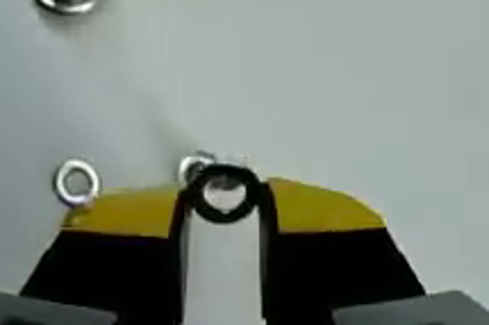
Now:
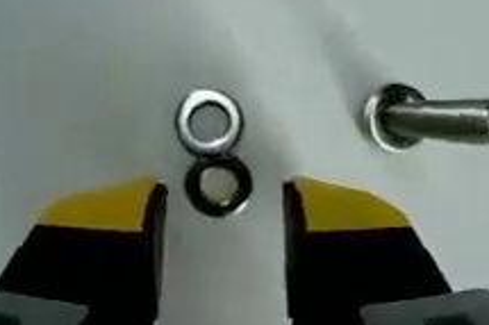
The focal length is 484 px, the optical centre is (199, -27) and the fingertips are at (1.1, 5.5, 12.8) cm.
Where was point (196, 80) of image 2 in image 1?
[68, 153]
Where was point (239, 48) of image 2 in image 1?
[96, 131]
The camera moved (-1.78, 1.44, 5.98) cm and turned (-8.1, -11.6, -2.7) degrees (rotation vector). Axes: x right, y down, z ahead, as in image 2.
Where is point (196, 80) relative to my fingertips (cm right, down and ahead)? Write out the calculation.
Match in image 1: (68, 153)
Lens distortion: too large to triangulate
Depth ≈ 13.9 cm
Right of the camera = (x − centre x) × depth / focal length = (196 − 199) × 13.9 / 484 = -0.1 cm
Down from the camera = (y − centre y) × depth / focal length = (80 − (-27)) × 13.9 / 484 = 3.1 cm
From the fingertips = (right, down, depth) − fingertips = (-0.1, 3.1, 13.9) − (1.1, 5.5, 12.8) = (-1.2, -2.4, 1.1) cm
Between the fingers? no
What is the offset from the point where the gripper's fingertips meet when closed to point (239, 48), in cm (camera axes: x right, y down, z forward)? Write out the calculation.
Match in image 1: (96, 131)
Lens distortion: too large to triangulate
Depth ≈ 14.2 cm
Right of the camera = (x − centre x) × depth / focal length = (239 − 199) × 14.2 / 484 = 1.2 cm
Down from the camera = (y − centre y) × depth / focal length = (48 − (-27)) × 14.2 / 484 = 2.2 cm
From the fingertips = (right, down, depth) − fingertips = (1.2, 2.2, 14.2) − (1.1, 5.5, 12.8) = (0.1, -3.3, 1.4) cm
Between the fingers? no
